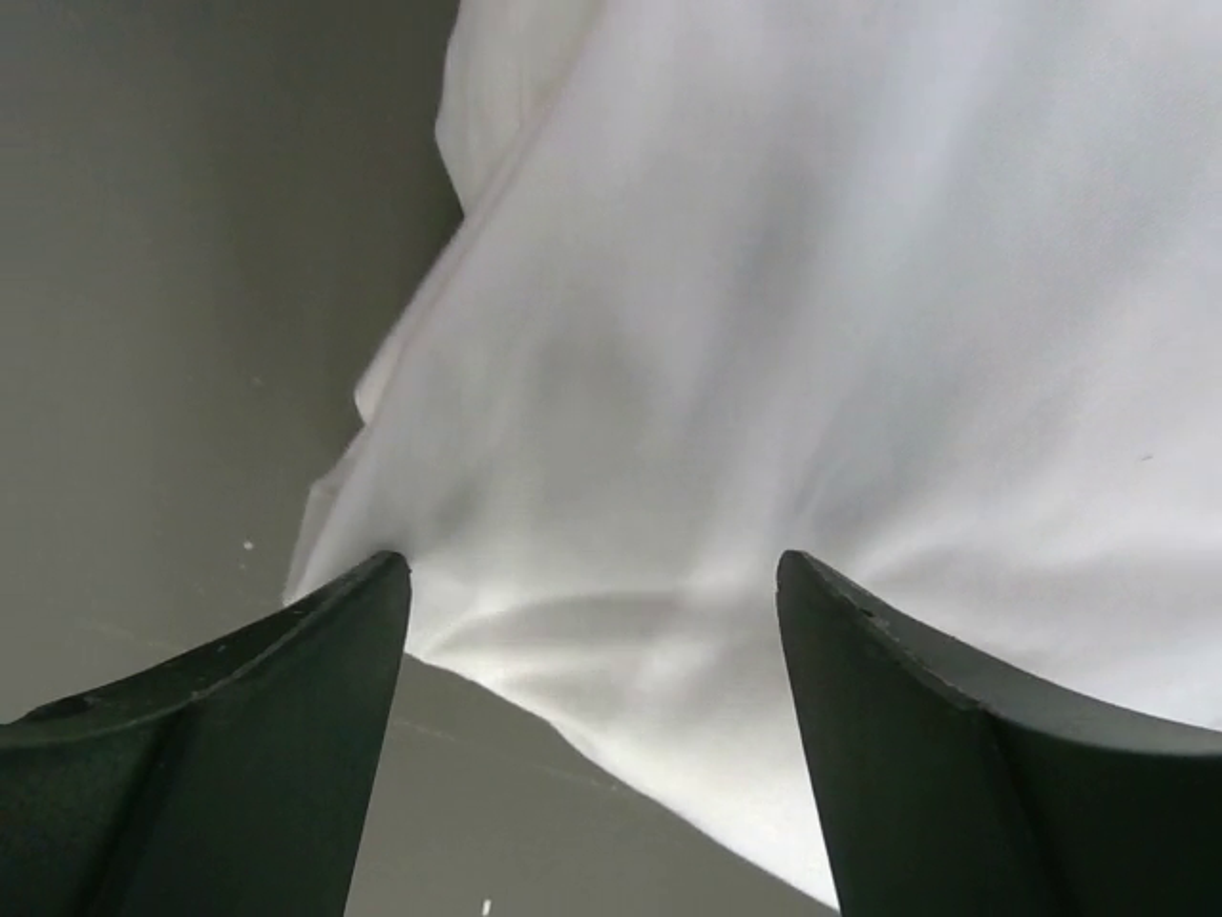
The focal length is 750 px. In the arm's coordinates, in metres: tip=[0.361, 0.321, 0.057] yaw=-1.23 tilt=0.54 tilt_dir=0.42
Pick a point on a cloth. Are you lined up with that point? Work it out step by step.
Cloth: at (846, 281)
Spot straight below the gripper: (592, 562)
Offset right in the picture ≈ 0.043 m
Offset up in the picture ≈ 0.056 m
Picture right, in the arm's axes = (cos(yaw), sin(yaw)) = (cos(-1.23), sin(-1.23)) = (0.334, -0.942)
Picture up, in the arm's axes = (-sin(yaw), cos(yaw)) = (0.942, 0.334)
Move = offset right · picture right + offset up · picture up = 0.043 · (0.334, -0.942) + 0.056 · (0.942, 0.334) = (0.067, -0.022) m
Target = tip + move = (0.361, 0.321) + (0.067, -0.022) = (0.428, 0.299) m
Length of the move = √(0.067² + (-0.022)²) = 0.071 m
Lined up (within 0.02 m)? 0.071 ≥ 0.02, so no
